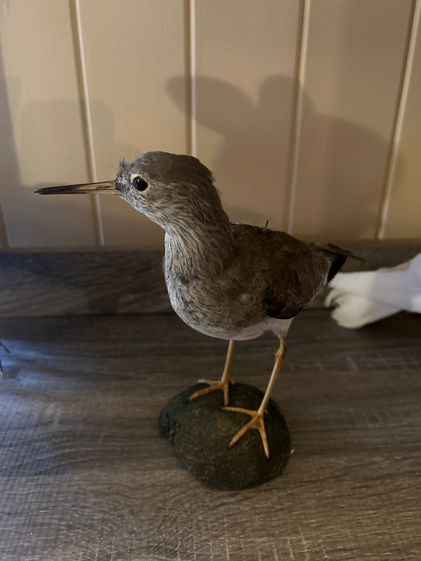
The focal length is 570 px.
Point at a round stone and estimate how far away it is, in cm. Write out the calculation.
Pixel: (216, 433)
Edges: (160, 412), (286, 461)
Size in the image = √((286 - 160)² + (461 - 412)²) = 135 px
Real size ≈ 8.4 cm
Depth = focal length · real size / size in the image = 570 · 8.4 / 135 = 35.5 cm
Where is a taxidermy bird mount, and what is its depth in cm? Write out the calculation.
Pixel: (221, 266)
Edges: (143, 154), (269, 457)
Size in the image = √((269 - 143)² + (457 - 154)²) = 328 px
Real size ≈ 18.0 cm
Depth = focal length · real size / size in the image = 570 · 18.0 / 328 = 31.3 cm
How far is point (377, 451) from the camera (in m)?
0.364
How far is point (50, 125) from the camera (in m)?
0.427
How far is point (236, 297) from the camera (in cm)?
31.1
